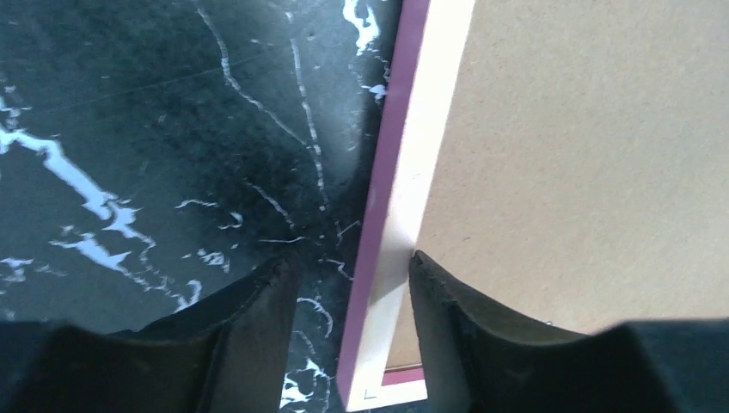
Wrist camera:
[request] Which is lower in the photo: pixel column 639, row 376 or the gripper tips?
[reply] pixel column 639, row 376
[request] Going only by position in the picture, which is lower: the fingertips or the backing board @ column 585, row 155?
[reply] the fingertips
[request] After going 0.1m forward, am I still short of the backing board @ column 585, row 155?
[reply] no
